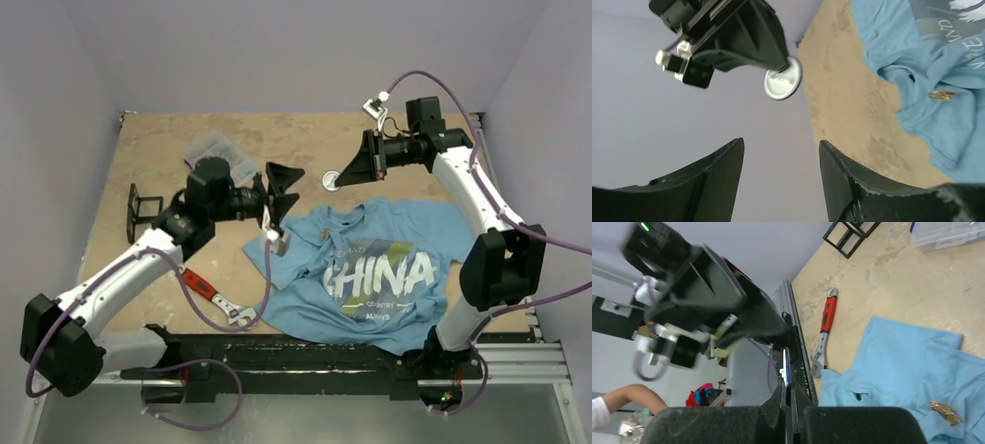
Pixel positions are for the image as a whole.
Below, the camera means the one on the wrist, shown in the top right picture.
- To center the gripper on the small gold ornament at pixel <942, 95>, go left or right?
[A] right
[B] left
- [A]
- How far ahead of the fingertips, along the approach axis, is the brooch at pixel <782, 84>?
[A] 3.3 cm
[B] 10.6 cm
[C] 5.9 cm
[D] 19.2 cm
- [C]
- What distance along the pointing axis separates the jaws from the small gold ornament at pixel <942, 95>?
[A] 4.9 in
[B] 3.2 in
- [A]
